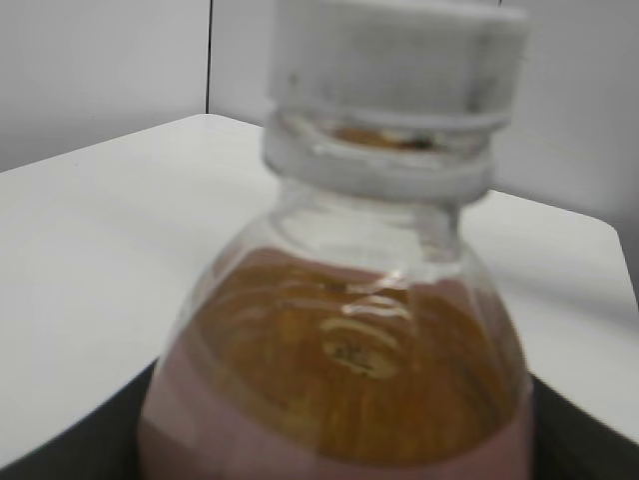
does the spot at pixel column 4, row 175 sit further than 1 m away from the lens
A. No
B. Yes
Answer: A
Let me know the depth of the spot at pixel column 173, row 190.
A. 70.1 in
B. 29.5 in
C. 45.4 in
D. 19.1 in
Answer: D
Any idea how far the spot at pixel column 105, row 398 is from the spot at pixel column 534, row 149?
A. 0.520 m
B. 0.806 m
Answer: A
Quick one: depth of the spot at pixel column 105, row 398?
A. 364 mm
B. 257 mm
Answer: B
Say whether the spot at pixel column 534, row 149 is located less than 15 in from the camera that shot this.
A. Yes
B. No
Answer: B
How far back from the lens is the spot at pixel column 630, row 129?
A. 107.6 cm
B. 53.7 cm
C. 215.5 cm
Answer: B
